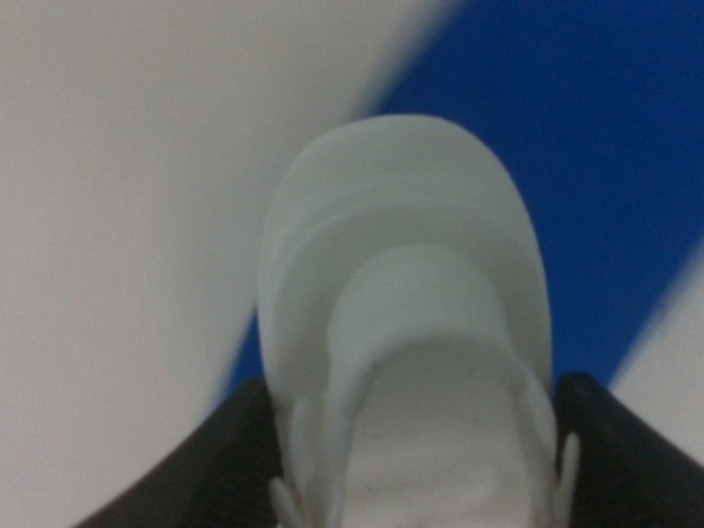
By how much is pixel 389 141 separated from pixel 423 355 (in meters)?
0.059

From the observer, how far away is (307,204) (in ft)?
0.559

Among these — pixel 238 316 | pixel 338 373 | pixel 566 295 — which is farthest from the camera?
pixel 238 316

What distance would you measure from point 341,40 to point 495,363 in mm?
89

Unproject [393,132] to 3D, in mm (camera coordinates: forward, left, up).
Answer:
(171, -11, 34)

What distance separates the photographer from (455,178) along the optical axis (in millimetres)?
168

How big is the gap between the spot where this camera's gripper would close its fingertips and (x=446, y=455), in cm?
2.1

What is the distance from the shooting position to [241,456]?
0.326ft

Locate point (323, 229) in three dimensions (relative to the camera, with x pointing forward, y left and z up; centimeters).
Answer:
(16.4, 0.7, 0.8)

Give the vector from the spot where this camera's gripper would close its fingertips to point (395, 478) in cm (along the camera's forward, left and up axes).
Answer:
(1.7, 0.4, -1.5)

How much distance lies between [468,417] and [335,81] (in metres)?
0.091

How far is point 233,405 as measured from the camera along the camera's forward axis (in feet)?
0.358

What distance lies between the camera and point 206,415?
0.206 m

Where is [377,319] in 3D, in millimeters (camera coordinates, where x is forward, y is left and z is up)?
(152, -6, -13)

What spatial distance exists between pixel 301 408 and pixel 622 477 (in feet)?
0.261

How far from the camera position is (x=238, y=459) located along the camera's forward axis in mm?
98

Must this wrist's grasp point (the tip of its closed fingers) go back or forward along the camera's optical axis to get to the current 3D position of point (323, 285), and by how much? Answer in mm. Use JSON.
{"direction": "forward", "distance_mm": 47}

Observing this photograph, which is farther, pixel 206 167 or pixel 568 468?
pixel 206 167

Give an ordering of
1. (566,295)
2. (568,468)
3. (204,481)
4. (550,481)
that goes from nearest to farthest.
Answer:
(204,481) < (568,468) < (550,481) < (566,295)

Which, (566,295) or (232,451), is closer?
(232,451)

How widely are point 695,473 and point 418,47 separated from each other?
0.391 ft

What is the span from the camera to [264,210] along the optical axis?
18.7 centimetres

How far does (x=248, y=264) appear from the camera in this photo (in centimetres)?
19.3

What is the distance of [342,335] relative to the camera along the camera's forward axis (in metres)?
0.156

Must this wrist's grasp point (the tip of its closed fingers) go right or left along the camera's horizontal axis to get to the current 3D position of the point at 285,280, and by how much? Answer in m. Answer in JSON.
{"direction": "left", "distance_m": 0.029}

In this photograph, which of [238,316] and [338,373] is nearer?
[338,373]

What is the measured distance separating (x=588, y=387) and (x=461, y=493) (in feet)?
0.134
